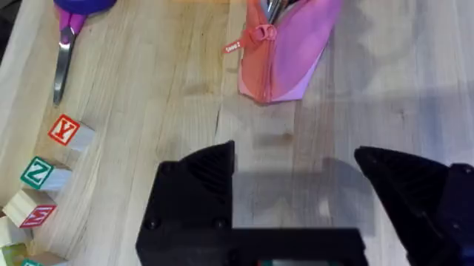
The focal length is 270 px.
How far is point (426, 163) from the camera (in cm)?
17.1
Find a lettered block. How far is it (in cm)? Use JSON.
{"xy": [69, 132], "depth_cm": 30.6}
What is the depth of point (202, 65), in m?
0.348
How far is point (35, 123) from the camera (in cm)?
34.9
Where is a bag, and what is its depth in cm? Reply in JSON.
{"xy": [284, 45], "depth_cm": 25.6}
